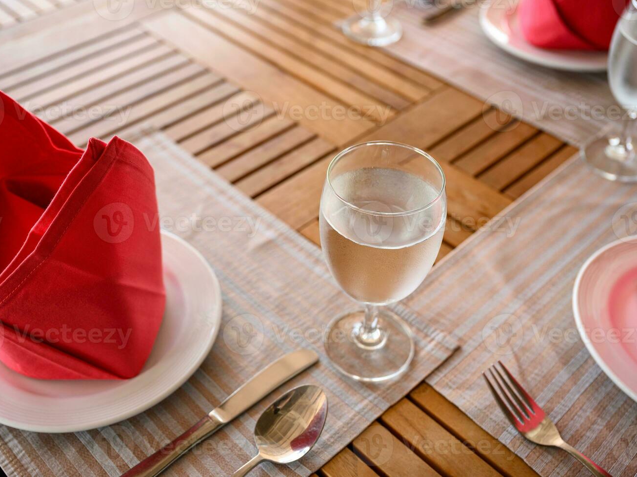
Give me the longest visible dimension of the wine glass with water near column 380, row 249.

roughly 15.0 cm

Camera-to-red folded napkin near column 56, row 242 range?

roughly 53.5 cm

What's the grasp width for the wine glass with water near column 380, row 249?

roughly 7.1 cm

From the white ceramic plate near column 91, row 396, how far is the red folded napkin near column 56, row 242?

roughly 11.3 cm

So how far away from us is the white ceramic plate near column 91, row 396 in this picture?

roughly 59.4 cm

